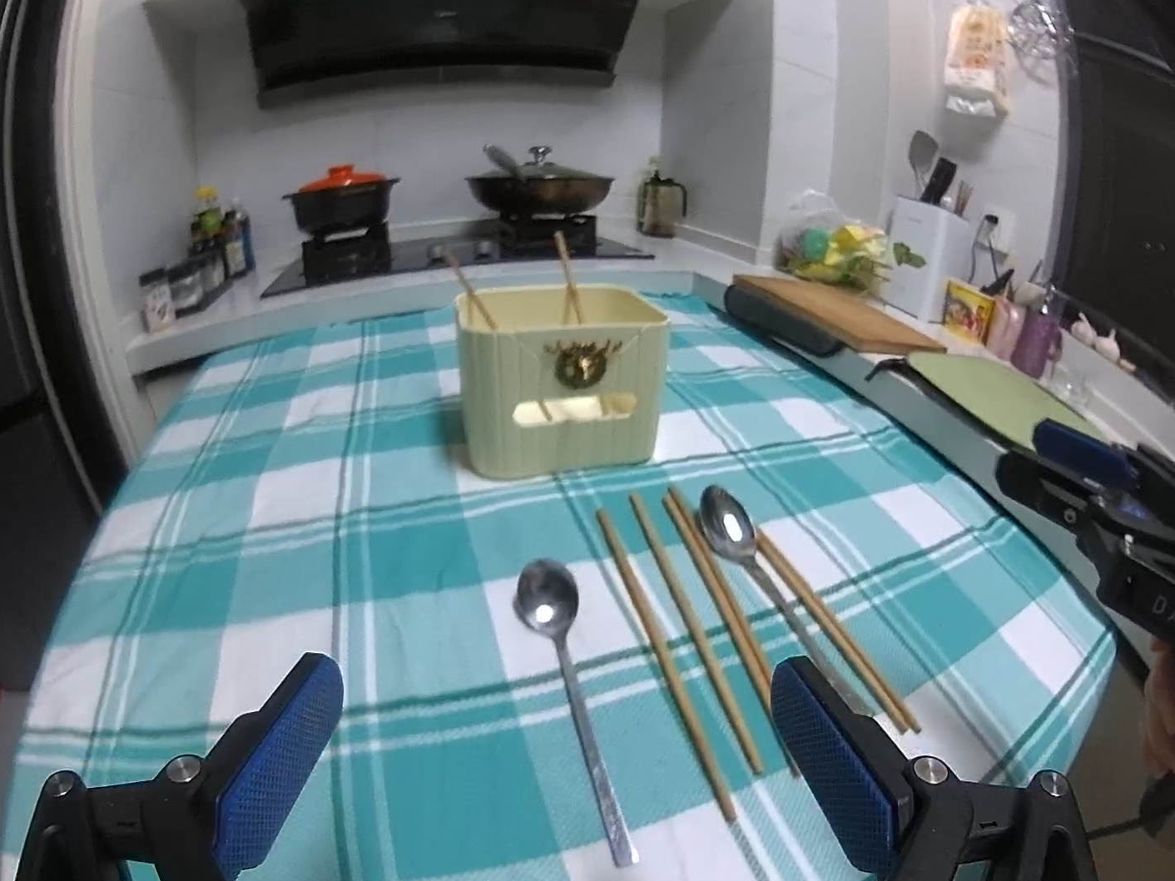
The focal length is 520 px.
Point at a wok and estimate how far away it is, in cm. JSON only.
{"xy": [527, 189], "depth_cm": 84.9}
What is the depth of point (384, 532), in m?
0.355
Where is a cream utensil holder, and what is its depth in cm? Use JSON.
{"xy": [555, 395], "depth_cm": 37.1}
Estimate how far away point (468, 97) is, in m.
0.973
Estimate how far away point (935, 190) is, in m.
0.644
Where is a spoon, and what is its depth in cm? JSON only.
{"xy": [546, 586], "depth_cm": 29.1}
